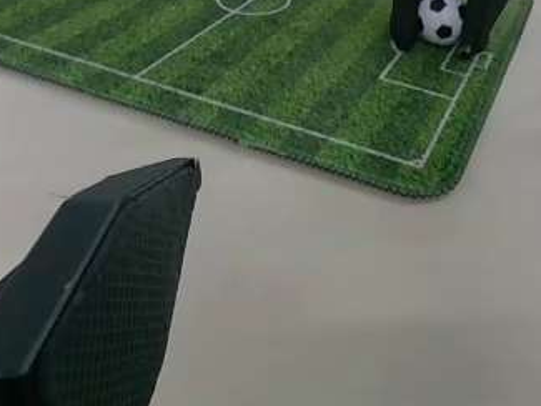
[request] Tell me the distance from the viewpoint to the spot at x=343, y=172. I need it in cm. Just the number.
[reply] 19.3
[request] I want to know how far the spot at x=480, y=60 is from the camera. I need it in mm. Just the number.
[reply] 255
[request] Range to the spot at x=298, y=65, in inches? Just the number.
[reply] 9.6
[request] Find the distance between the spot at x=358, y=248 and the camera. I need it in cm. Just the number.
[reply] 17.0
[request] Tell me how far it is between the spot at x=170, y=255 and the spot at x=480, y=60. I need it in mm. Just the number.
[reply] 200
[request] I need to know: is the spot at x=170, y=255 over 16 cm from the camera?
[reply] No
